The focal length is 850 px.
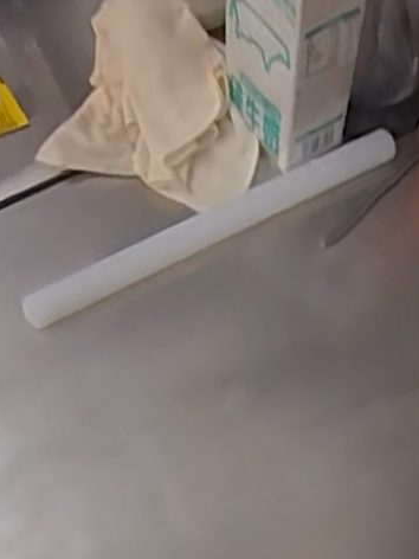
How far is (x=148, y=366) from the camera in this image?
0.637 meters

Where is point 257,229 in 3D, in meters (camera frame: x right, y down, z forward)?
(0.039, -0.041, 0.682)

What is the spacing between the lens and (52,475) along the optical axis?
0.583 meters

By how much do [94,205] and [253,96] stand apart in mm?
158

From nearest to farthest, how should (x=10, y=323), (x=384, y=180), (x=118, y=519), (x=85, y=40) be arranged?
(x=118, y=519) < (x=10, y=323) < (x=384, y=180) < (x=85, y=40)

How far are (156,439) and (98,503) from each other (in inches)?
2.43

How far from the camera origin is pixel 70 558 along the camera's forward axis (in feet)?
1.782

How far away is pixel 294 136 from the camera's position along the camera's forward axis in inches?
26.12

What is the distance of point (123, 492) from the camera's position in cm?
56.9

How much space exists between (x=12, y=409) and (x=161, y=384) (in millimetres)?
109

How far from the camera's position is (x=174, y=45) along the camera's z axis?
720 millimetres

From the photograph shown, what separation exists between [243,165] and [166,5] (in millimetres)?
151

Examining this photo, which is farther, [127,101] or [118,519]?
[127,101]

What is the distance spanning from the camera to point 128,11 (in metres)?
0.725

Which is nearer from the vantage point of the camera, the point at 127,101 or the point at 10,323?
the point at 10,323

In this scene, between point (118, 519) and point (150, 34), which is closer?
point (118, 519)

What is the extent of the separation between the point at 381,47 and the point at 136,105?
0.686ft

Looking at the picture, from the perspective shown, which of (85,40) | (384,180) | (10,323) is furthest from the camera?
(85,40)

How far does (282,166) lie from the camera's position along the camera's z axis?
0.686m

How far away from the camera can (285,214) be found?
68.7 centimetres

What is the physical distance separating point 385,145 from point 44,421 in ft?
1.151

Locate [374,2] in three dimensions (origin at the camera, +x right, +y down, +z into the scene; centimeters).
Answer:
(11.8, -19.7, 60.3)

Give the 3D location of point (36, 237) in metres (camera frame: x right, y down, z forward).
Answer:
(-0.139, -0.034, 0.680)
